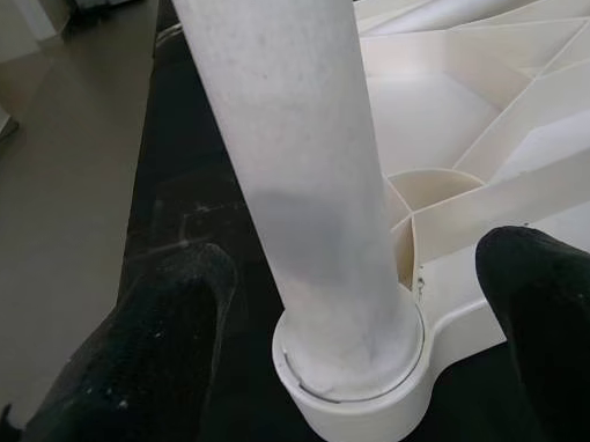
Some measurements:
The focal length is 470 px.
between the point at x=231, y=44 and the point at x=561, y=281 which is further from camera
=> the point at x=231, y=44
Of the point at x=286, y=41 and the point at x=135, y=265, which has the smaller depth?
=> the point at x=286, y=41
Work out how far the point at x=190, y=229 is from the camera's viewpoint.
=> approximately 31.8 centimetres
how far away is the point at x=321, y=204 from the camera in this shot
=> approximately 11.8 centimetres
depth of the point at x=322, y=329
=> approximately 14.8 centimetres
